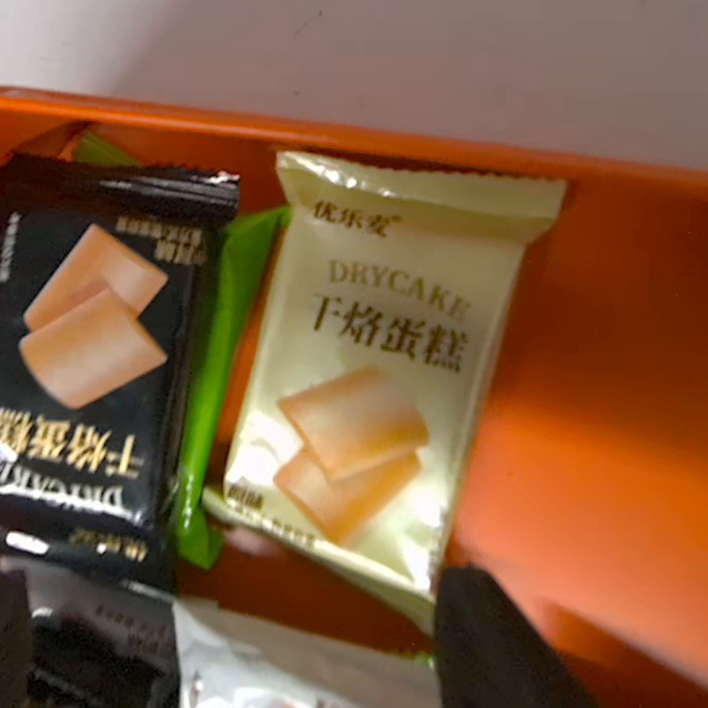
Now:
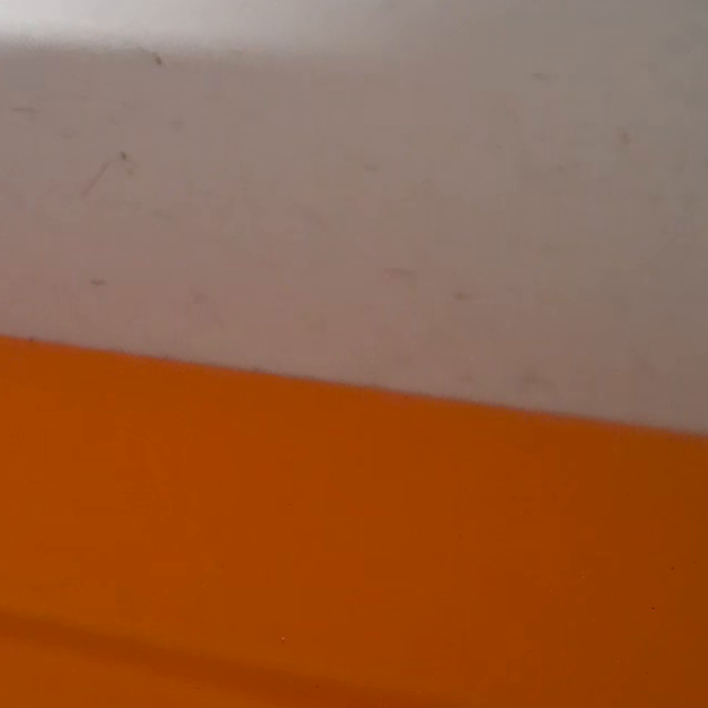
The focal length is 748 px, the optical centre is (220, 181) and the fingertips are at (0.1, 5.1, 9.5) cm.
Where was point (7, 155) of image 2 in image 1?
[246, 12]
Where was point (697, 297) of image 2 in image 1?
[688, 99]
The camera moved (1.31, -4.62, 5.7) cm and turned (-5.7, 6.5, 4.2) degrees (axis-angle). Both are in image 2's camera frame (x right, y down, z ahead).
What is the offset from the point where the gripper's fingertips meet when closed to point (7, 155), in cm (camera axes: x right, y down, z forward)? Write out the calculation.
In image 1: (246, 12)
Lens distortion: small
With the camera's turn undone = (246, 12) rotated by (5.7, -6.5, -4.2) degrees = (145, -67)
Shift in y = -67 − 155 = -222 px
Pixels from centre = -67 − 181 = -248 px
Depth = (focal length × move down − pixels from centre × move ahead) / shift = (748 × (-4.62) − (-248) × 5.7) / (-222) = (-3455.76 − (-1413.6)) / (-222) = -2042.16 / (-222) = 9.2 cm
Right of the camera = (x − centre x) × depth / focal length = (7 − 220) × 9.2 / 748 = -2.6 cm
Down from the camera = (y − centre y) × depth / focal length = (155 − 181) × 9.2 / 748 = -0.3 cm
Offset = (right, down, depth) − fingertips = (-2.6, -0.3, 9.2) − (0.1, 5.1, 9.5) = (-2.7, -5.4, -0.3) cm
Between the fingers? no
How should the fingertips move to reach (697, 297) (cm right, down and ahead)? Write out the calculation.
In image 1: (688, 99)
Lens distortion: small
With the camera's turn undone = (688, 99) rotated by (5.7, -6.5, -4.2) degrees = (575, 0)
Shift in y = 0 − 297 = -297 px
Pixels from centre = 0 − 181 = -181 px
Depth = (focal length × move down − pixels from centre × move ahead) / shift = (748 × (-4.62) − (-181) × 5.7) / (-297) = (-3455.76 − (-1031.7)) / (-297) = -2424.06 / (-297) = 8.2 cm
Right of the camera = (x − centre x) × depth / focal length = (697 − 220) × 8.2 / 748 = 5.2 cm
Down from the camera = (y − centre y) × depth / focal length = (297 − 181) × 8.2 / 748 = 1.3 cm
Offset = (right, down, depth) − fingertips = (5.2, 1.3, 8.2) − (0.1, 5.1, 9.5) = (5.1, -3.8, -1.3) cm
Between the fingers? no
